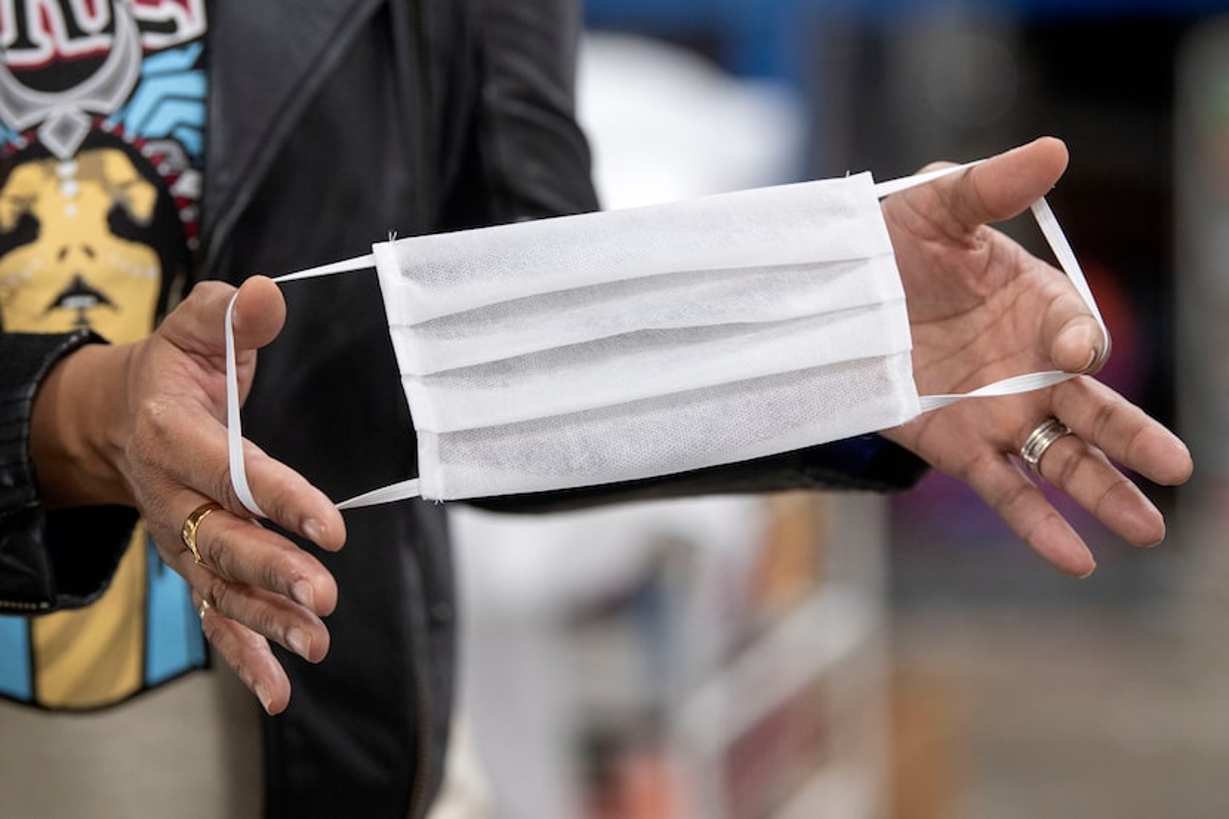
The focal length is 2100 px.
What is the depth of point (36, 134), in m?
0.778
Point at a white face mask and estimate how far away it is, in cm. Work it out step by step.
Pixel: (647, 339)
Endpoints: (233, 399), (1080, 274)
Apparent span = sqrt((1080 - 233)^2 + (399 - 274)^2) = 856 px
Physical span: about 29.5 cm
Depth = focal length * physical span / apparent span = 2100 * 29.5 / 856 = 72.4 cm
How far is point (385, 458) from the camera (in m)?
0.821
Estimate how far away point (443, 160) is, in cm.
88.0
